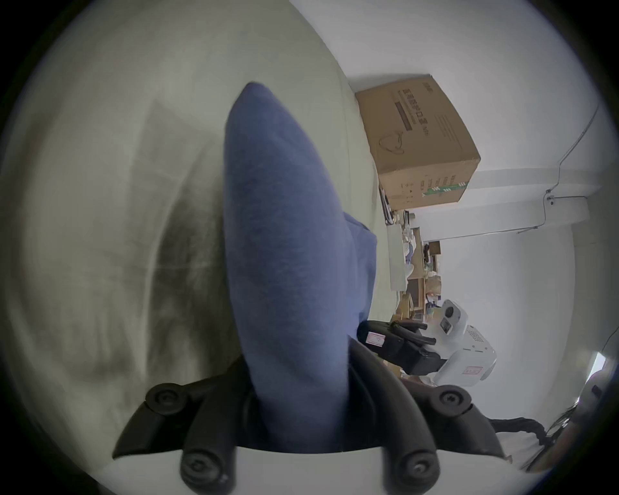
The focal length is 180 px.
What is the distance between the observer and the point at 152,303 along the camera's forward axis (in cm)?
5.0

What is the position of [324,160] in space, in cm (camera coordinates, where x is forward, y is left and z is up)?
(20.4, -1.7, 10.6)

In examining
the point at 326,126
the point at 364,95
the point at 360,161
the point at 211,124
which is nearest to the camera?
the point at 211,124

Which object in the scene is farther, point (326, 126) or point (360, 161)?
point (360, 161)

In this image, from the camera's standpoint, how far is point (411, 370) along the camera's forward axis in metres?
0.165

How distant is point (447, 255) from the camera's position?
2464 millimetres

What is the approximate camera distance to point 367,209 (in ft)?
1.269

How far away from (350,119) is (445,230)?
2.959 metres

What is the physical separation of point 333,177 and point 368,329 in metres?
0.196

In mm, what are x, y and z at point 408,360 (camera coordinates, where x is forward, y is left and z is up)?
(173, -119, -136)

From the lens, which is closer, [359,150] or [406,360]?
[406,360]

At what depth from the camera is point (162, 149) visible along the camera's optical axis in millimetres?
54

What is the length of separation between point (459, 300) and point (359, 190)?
3.202 m

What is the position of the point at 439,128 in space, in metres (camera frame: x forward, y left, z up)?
(0.566, -0.579, 0.539)

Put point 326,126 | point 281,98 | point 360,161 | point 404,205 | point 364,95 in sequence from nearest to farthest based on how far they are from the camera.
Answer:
point 281,98 < point 326,126 < point 360,161 < point 364,95 < point 404,205

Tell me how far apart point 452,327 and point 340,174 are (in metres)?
0.256

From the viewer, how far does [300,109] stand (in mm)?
167

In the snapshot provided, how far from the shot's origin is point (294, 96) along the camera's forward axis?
15.7 centimetres

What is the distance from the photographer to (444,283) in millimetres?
2439

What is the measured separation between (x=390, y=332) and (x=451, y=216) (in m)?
3.241

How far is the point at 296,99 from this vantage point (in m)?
0.162

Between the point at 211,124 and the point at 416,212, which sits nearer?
the point at 211,124
